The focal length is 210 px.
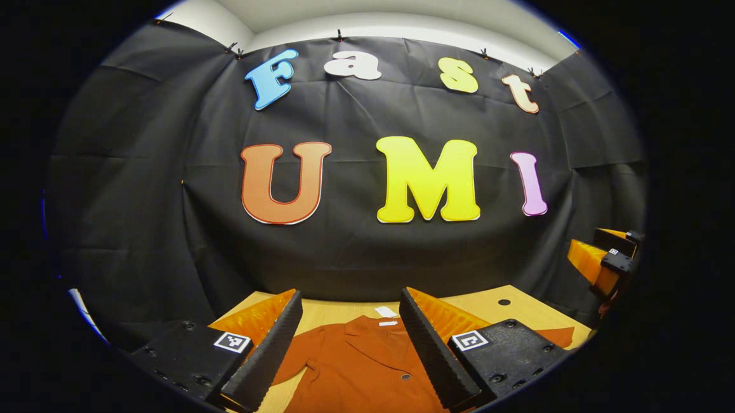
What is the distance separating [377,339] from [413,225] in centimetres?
37.9

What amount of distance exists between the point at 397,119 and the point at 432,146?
0.152 m

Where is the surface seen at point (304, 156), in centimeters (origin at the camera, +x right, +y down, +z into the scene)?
(-19.4, -17.9, 59.6)

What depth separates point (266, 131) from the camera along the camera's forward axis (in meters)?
0.597

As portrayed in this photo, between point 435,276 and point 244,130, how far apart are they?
2.913 feet

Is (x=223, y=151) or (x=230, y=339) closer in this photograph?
(x=230, y=339)

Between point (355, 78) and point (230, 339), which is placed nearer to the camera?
point (230, 339)

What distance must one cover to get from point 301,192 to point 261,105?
1.409 feet

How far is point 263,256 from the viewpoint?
582 mm

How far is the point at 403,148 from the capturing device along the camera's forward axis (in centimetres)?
59.4

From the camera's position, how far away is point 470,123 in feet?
2.036

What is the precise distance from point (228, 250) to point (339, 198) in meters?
0.460

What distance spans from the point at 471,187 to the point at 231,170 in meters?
0.809

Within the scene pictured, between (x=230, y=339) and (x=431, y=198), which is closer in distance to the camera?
(x=230, y=339)

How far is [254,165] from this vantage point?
58.5cm

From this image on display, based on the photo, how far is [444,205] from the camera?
589mm

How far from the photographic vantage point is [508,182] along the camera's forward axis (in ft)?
1.935

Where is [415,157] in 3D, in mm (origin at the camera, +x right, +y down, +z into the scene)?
(148, -169, 592)

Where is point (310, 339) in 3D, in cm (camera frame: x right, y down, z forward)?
(-14.0, 38.7, 40.0)

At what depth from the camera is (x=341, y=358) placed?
1.104 feet

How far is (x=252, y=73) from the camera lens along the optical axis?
1.933 feet
